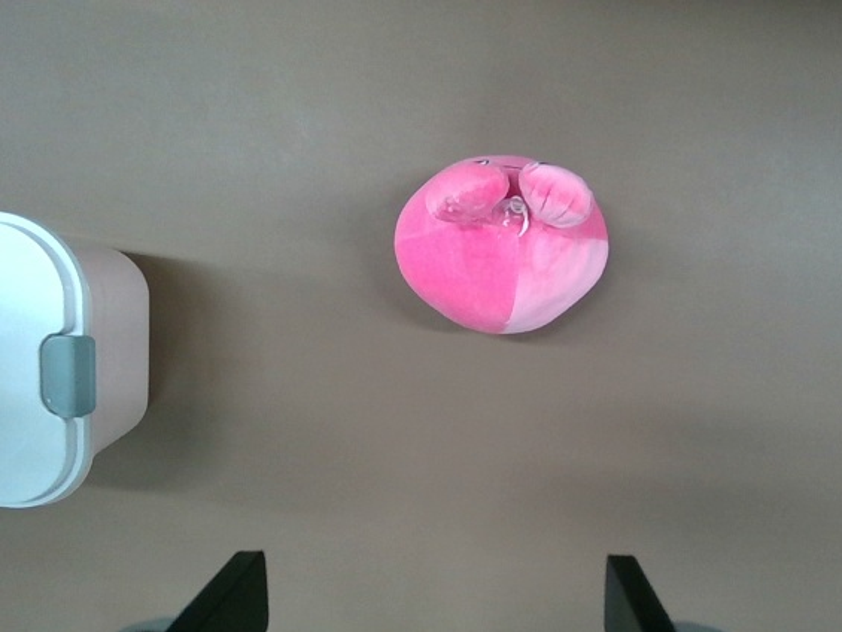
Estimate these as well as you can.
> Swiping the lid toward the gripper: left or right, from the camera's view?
right
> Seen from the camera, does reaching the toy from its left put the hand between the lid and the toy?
yes
